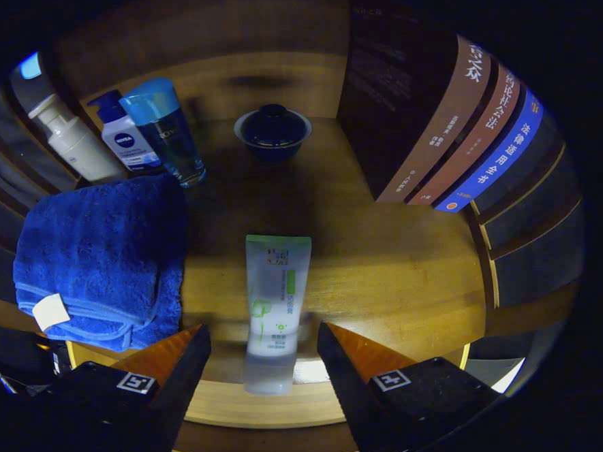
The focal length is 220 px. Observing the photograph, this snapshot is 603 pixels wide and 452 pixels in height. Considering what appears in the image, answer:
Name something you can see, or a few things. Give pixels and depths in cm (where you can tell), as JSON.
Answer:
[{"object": "white pump bottle", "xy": [71, 143]}, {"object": "dark blue cap", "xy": [109, 107], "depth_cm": 12.2}, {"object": "folded blue towel", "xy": [103, 256], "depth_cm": 11.4}, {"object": "light blue cap", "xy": [152, 103], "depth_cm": 11.6}, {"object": "wooden bench", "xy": [410, 259], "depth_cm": 20.2}, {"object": "dark lidded bowl", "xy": [272, 131], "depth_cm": 19.6}]

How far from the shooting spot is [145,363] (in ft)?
0.219

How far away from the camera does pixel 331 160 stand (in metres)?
0.249

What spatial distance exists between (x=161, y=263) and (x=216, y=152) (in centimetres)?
16.6

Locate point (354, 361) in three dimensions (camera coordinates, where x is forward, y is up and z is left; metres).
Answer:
(0.089, -0.075, -0.030)

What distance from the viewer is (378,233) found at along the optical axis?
0.211 metres

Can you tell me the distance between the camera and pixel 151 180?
159 mm

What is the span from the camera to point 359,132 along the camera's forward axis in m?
0.214

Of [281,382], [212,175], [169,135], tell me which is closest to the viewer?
[281,382]

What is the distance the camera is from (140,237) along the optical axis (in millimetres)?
132

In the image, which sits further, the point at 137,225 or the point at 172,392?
the point at 137,225

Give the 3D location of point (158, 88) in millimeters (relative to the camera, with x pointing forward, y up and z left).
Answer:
(110, 124, 99)

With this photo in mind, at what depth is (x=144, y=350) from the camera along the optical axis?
78mm

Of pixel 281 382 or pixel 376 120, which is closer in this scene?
pixel 281 382

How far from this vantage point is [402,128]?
0.138 meters

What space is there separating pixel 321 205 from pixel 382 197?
0.202 feet

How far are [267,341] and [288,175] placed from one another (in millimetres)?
184

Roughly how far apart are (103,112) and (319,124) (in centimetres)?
26.6
